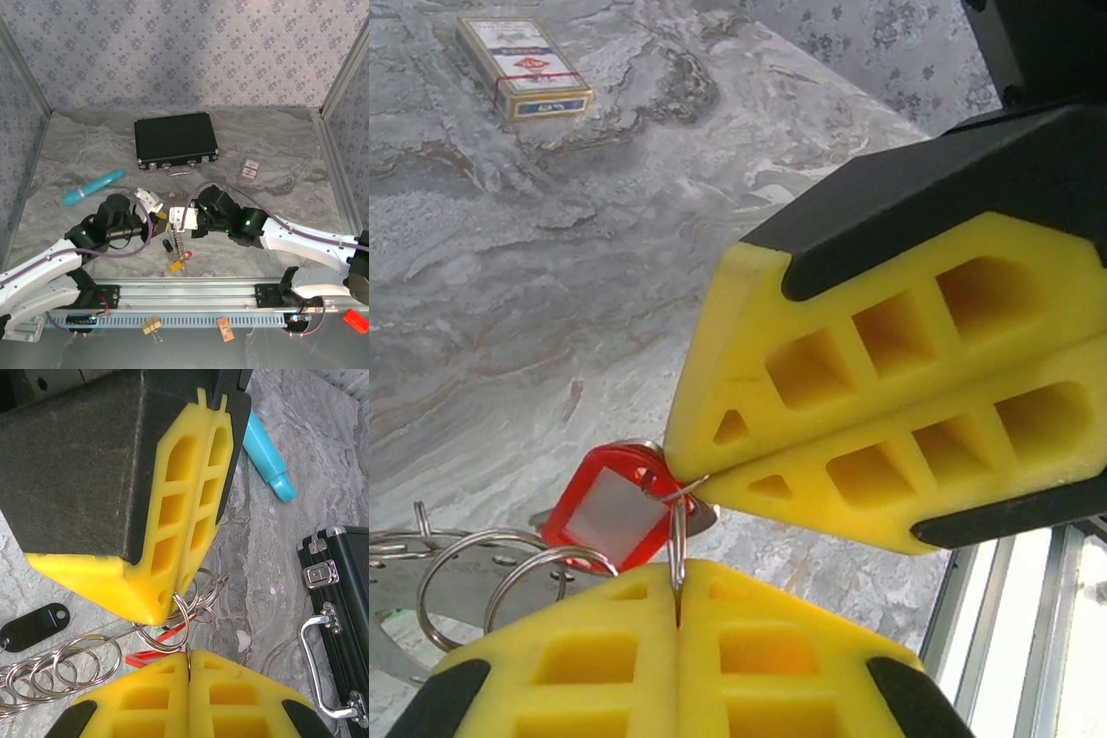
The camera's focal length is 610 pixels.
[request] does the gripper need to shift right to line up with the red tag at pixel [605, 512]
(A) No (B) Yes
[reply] A
